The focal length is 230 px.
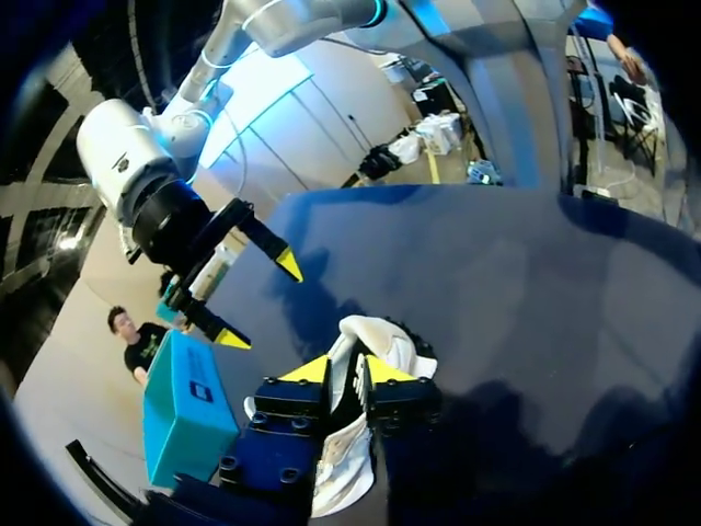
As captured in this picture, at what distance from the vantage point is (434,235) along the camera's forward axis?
0.367 metres

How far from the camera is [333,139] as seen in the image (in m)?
2.090

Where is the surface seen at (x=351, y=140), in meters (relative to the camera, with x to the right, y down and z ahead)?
(0.025, -1.363, 2.219)

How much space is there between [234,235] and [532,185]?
7.382 feet

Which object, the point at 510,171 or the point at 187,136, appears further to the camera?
the point at 510,171

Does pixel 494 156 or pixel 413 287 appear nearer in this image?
pixel 413 287

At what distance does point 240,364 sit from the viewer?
467 mm

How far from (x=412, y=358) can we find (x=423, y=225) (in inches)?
10.03

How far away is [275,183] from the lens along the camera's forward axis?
79.68 inches

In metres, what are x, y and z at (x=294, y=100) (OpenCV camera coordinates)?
(-0.522, -1.604, 1.747)

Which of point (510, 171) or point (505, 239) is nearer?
point (505, 239)

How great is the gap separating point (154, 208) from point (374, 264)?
1.130 feet

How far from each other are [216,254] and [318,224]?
50.51 inches

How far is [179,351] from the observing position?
447mm

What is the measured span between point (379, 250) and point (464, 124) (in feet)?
7.582

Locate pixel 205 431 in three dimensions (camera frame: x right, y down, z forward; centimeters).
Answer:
(-26.5, 30.2, 28.7)

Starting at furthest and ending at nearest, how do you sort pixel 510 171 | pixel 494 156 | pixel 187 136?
pixel 494 156 > pixel 510 171 > pixel 187 136

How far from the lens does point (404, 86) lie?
2.052 m

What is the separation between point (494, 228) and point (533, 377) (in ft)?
0.733

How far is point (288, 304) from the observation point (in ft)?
1.610

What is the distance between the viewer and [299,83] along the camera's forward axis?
1.161 metres

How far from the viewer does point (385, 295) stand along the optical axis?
1.169ft

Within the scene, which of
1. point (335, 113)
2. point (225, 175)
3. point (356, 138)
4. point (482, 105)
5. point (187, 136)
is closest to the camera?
point (187, 136)
